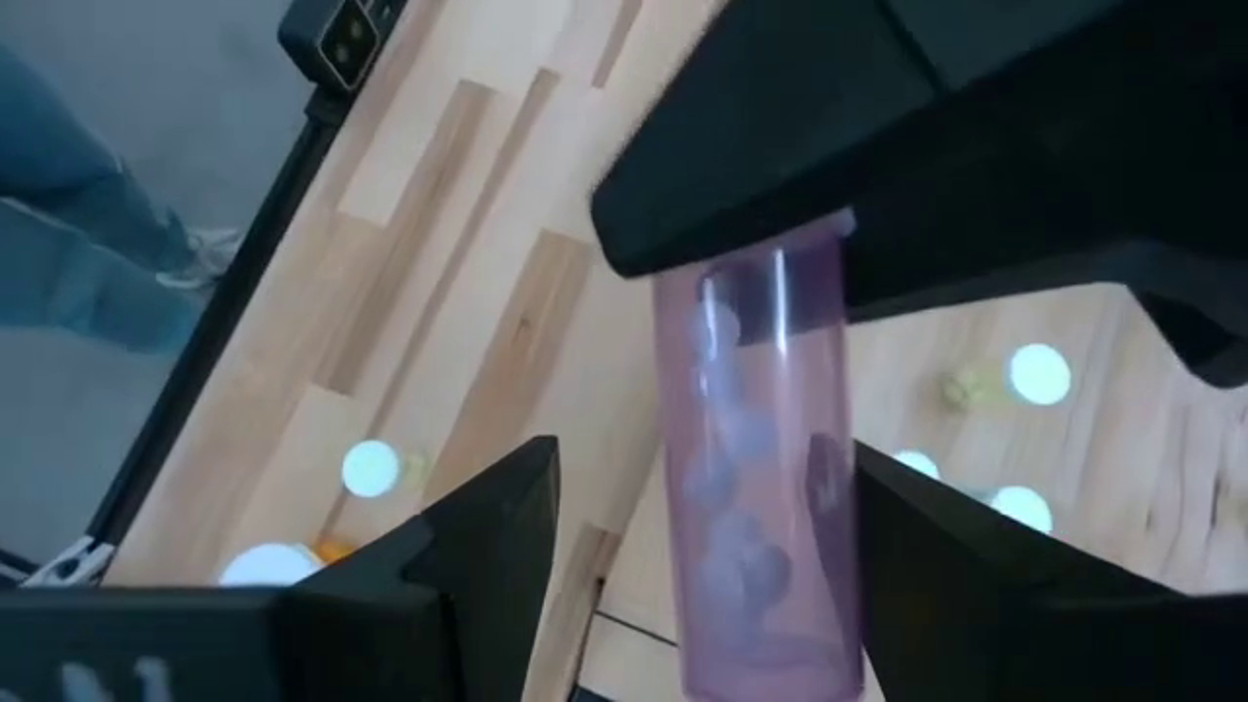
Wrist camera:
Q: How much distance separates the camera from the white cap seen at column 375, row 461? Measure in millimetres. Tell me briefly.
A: It's about 297 millimeters away.
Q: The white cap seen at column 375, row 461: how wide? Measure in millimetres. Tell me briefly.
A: I'd estimate 28 millimeters.
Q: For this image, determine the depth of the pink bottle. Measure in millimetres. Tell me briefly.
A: Somewhere near 79 millimeters.
